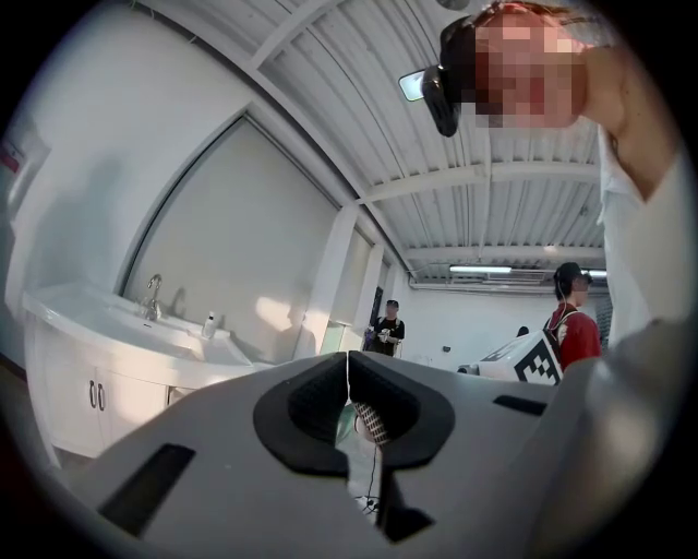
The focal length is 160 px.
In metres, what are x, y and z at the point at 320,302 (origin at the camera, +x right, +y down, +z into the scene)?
(-0.276, 0.294, 1.663)

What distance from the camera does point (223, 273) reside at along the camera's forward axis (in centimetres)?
100.4

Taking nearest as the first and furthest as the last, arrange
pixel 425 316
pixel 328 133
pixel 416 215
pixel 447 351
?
1. pixel 328 133
2. pixel 416 215
3. pixel 447 351
4. pixel 425 316

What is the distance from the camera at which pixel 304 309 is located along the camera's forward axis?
1.640 metres

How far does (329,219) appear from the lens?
6.297 feet

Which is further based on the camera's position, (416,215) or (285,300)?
(416,215)

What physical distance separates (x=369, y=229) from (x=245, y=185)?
1736 mm

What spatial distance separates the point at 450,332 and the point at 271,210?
4.052 metres

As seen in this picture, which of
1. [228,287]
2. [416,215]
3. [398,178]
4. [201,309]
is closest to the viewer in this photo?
[201,309]

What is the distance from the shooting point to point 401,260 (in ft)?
11.241

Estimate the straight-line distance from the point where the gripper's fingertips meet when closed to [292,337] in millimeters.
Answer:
1607

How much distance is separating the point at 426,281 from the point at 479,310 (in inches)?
58.21

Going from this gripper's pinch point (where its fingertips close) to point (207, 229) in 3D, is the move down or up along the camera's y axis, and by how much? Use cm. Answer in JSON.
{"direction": "up", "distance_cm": 35.7}

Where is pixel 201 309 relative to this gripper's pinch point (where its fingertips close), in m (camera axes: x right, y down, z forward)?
(-0.985, 0.183, 0.767)

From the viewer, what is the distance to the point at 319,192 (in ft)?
5.732

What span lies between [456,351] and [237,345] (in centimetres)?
397.5

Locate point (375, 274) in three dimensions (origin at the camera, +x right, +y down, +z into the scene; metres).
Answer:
(0.450, 0.001, 2.528)

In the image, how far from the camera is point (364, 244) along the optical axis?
8.406 ft

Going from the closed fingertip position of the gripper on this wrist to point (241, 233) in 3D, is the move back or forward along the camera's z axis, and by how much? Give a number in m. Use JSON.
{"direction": "forward", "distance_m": 0.995}

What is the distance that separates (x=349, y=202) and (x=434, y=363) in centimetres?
367.7

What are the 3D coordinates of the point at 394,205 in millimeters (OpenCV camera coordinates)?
(665, -964, 2154)

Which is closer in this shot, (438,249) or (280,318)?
(280,318)

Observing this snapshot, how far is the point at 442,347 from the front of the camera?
321.4 cm

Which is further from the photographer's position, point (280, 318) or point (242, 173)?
point (280, 318)

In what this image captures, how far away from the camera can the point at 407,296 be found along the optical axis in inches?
152.93

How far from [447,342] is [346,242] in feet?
10.596

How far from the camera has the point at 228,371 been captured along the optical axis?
50.8 cm
